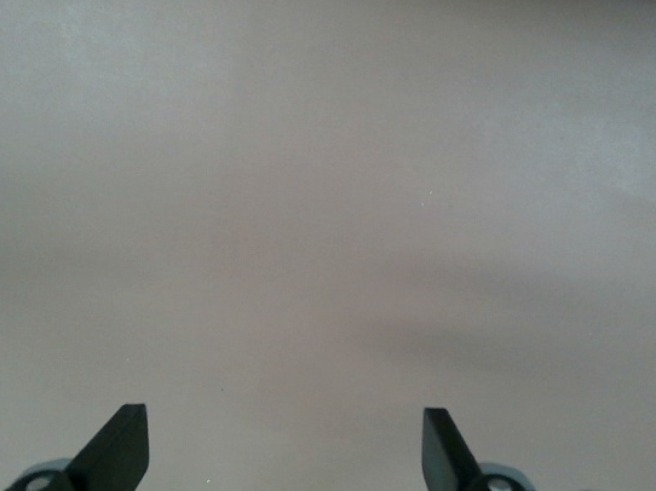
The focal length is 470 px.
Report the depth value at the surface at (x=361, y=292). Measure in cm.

58.8 cm

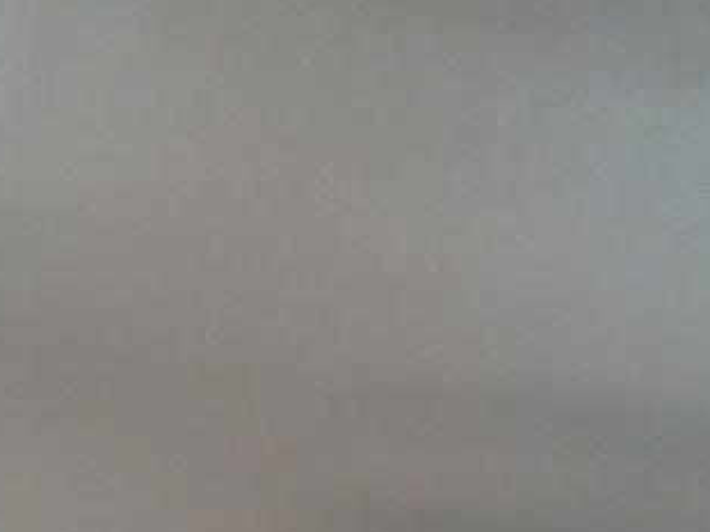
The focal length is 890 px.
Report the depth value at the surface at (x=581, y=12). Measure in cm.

57.2 cm

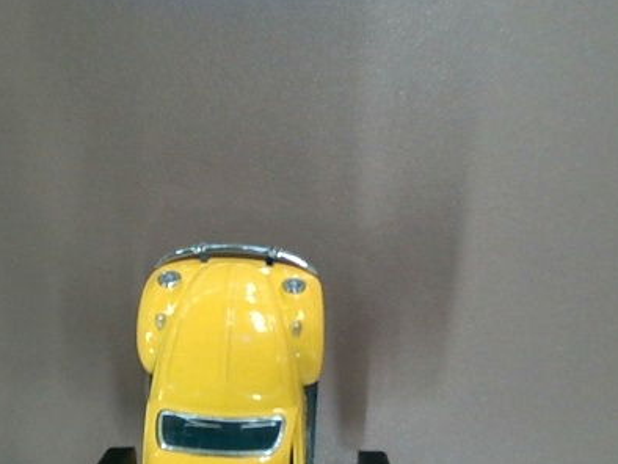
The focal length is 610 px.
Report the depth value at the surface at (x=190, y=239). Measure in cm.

16.5 cm

